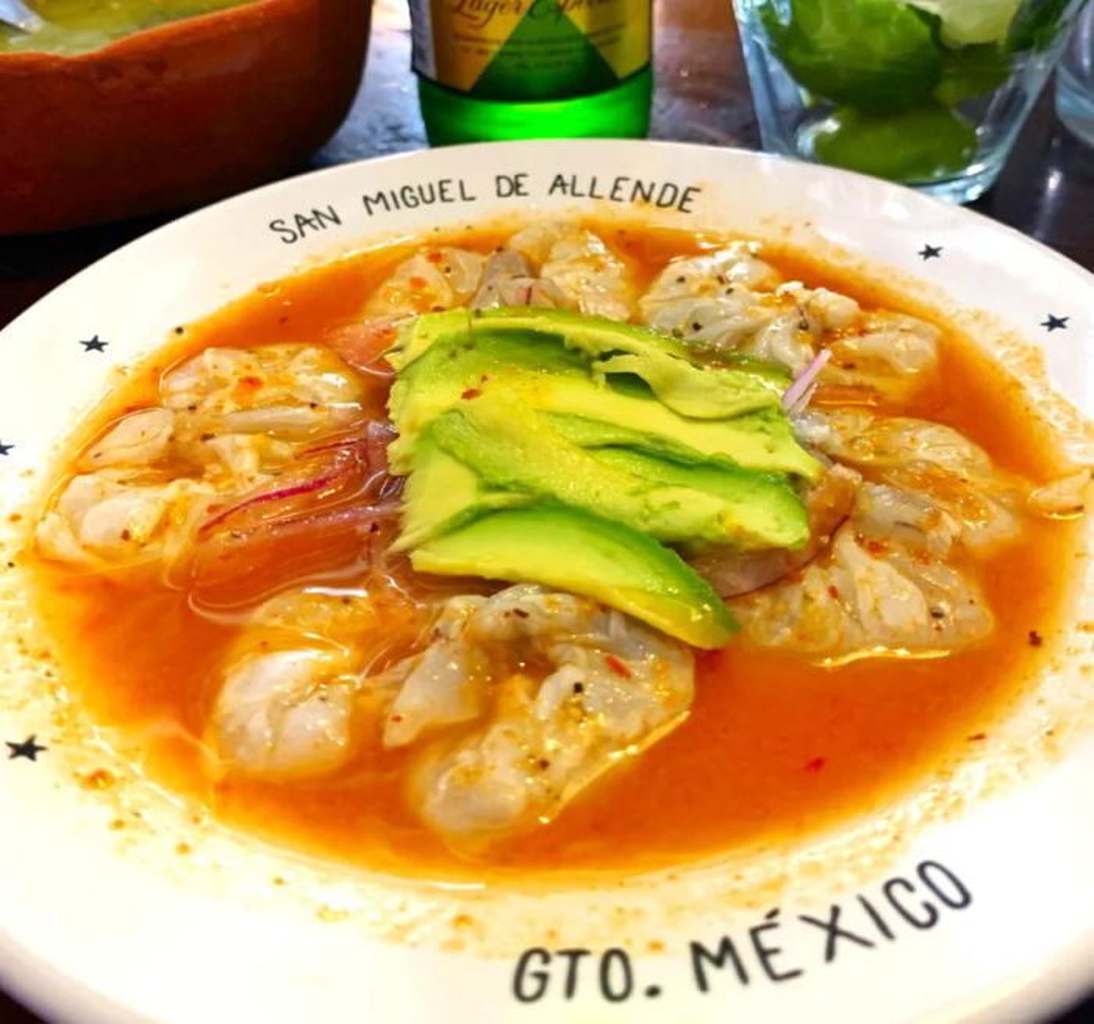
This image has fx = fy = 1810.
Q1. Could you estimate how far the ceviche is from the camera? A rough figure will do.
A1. 34 cm

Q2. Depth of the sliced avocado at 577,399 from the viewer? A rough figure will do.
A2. 36 cm

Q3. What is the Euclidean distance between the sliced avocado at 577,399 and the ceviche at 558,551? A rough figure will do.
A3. 4 cm

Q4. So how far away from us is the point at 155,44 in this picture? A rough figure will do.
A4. 43 cm

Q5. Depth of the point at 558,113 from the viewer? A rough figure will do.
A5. 48 cm

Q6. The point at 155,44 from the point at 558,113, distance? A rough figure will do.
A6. 11 cm

